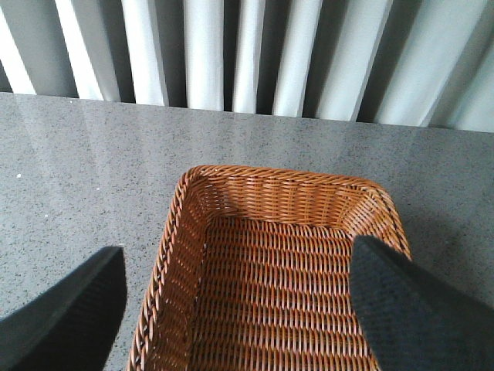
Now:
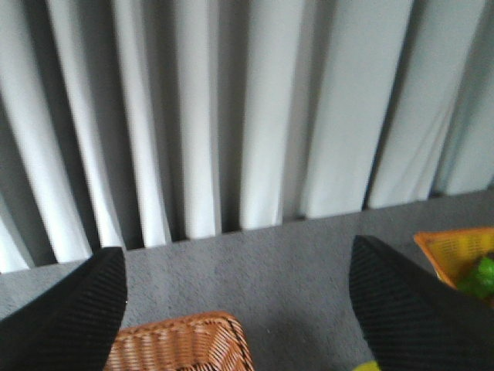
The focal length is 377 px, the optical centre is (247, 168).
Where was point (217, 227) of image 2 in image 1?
[354, 114]
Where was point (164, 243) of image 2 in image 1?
[295, 115]
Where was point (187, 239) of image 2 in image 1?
[319, 119]
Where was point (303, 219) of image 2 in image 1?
[452, 128]
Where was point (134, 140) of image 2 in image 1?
out of view
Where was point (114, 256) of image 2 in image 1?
on the gripper
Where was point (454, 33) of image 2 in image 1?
out of view
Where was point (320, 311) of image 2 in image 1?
[468, 220]
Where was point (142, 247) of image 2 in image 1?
[270, 116]
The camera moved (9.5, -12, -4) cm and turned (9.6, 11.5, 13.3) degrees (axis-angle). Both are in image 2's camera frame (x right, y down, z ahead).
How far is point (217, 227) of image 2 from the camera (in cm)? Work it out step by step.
Match in image 1: (354, 114)
Lens distortion: small
Without the rotation = (354, 114) rotated by (-9.6, -11.5, -13.3) degrees = (268, 164)
Parallax in y = 164 - 227 = -63 px
Pixels from centre = 164 - 168 = -4 px
Depth = (focal length * move down - pixels from centre * move ahead) / parallax = (377 * (-12) - (-4) * (-4)) / (-63) = (-4524 - 16) / (-63) = -4540 / (-63) = 72.1 cm
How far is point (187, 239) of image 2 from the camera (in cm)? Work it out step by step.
Match in image 1: (319, 119)
Lens distortion: small
Without the rotation = (319, 119) rotated by (-9.6, -11.5, -13.3) degrees = (237, 176)
Parallax in y = 176 - 239 = -63 px
Pixels from centre = 176 - 168 = 8 px
Depth = (focal length * move down - pixels from centre * move ahead) / parallax = (377 * (-12) - 8 * (-4)) / (-63) = (-4524 - (-32)) / (-63) = -4492 / (-63) = 71.3 cm
